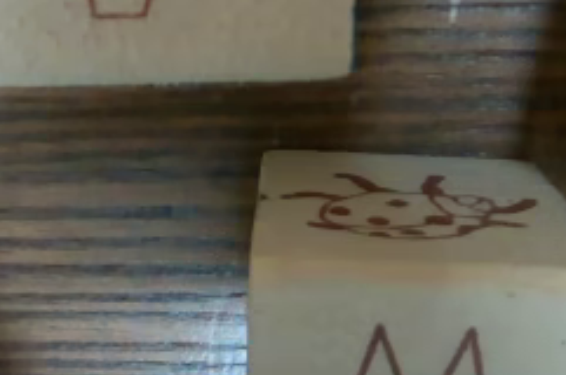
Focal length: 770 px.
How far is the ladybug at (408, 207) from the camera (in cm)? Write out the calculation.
Actual span ≈ 1.9 cm
Edge pixels: (325, 205), (527, 210)
Span in pixels = √((527 − 325)² + (210 − 205)²) = 202 px
Depth = focal length × actual span ÷ span in pixels = 770 × 1.9 ÷ 202 = 7.2 cm
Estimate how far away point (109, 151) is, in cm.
8.9
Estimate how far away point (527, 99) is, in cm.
8.4
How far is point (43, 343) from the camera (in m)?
0.101
